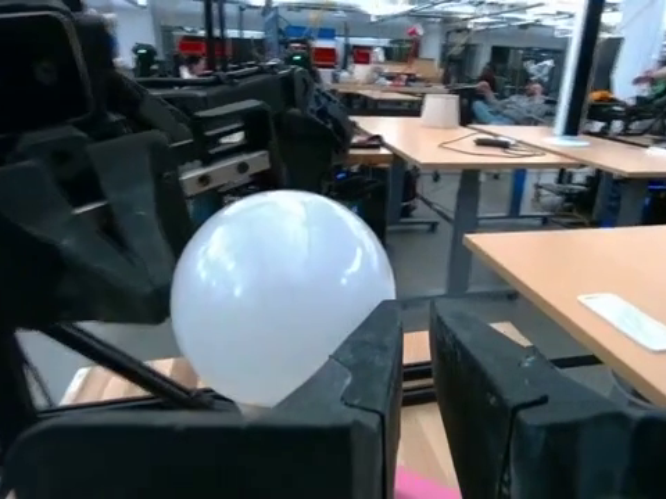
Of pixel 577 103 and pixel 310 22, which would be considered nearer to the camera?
pixel 577 103

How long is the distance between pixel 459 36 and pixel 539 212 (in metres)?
2.127

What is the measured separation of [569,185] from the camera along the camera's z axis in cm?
344.3

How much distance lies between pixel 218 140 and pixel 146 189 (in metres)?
0.059

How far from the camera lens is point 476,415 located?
7.3 centimetres

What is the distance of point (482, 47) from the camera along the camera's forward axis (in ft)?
14.391

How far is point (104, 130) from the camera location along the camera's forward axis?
0.603 feet

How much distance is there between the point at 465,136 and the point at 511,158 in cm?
54.4

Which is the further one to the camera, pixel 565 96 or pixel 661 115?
pixel 661 115

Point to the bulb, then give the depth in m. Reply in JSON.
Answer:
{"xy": [280, 293], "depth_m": 0.099}

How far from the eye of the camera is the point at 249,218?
0.347 ft

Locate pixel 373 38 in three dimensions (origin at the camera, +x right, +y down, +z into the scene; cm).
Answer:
(41.9, -215.1, 452.7)

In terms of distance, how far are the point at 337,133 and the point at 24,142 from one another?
341 mm

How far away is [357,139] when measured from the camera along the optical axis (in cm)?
210.4

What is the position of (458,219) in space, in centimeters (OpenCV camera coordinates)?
(60.2, -14.3, 212.0)

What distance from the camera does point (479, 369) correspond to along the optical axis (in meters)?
0.070

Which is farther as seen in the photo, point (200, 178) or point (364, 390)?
point (200, 178)

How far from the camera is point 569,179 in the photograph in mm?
3493
